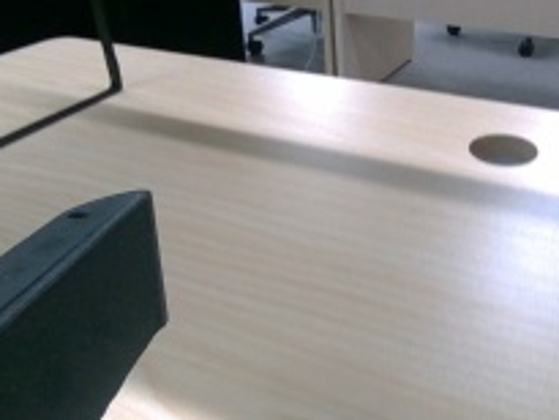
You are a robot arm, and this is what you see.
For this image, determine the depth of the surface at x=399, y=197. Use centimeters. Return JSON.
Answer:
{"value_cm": 36.7}
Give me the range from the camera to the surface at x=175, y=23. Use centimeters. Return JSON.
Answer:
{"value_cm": 166.6}
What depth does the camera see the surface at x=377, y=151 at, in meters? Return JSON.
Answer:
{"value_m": 0.422}
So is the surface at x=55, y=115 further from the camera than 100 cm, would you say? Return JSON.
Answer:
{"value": false}
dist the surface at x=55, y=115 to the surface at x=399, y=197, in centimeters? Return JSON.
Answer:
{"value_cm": 32.1}
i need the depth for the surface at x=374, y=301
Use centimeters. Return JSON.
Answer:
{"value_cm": 28.9}
